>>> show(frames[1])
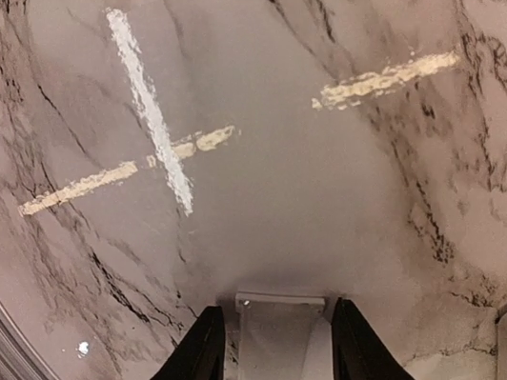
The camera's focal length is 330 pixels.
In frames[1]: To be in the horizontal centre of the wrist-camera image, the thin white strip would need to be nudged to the right.
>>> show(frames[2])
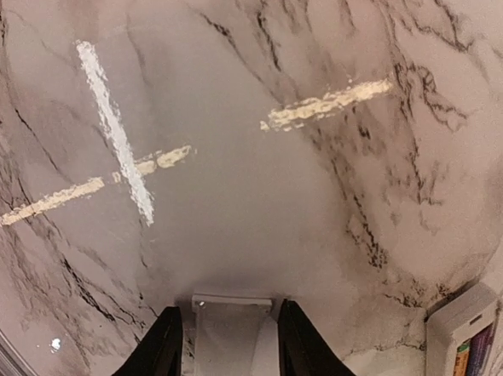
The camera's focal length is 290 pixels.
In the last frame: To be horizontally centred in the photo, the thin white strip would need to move right.
